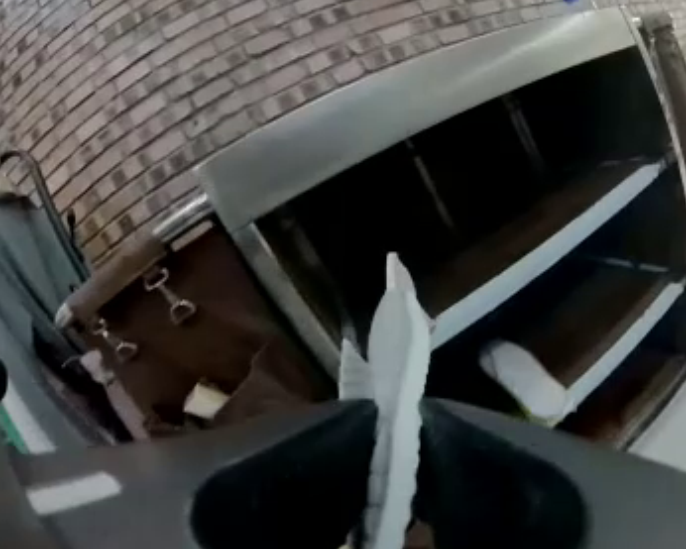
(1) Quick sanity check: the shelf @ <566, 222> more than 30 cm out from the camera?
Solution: Yep
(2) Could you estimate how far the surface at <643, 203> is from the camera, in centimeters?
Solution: 48.4 cm
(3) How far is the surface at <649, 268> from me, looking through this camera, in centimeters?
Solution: 52.7 cm
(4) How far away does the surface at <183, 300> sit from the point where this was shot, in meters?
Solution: 0.343 m
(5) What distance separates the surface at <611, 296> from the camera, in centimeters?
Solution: 55.3 cm
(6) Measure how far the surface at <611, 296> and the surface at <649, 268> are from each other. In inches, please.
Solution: 5.9 in
